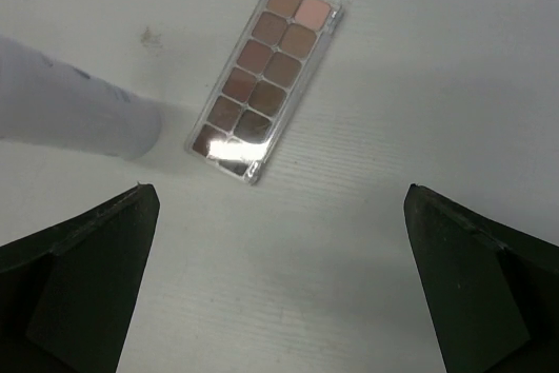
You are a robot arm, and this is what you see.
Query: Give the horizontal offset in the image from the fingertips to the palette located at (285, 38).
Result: right 4 mm
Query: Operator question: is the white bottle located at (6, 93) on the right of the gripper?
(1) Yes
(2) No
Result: 2
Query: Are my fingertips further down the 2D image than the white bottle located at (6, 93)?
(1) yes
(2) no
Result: 1
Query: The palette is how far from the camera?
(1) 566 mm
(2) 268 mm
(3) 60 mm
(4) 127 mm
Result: 2
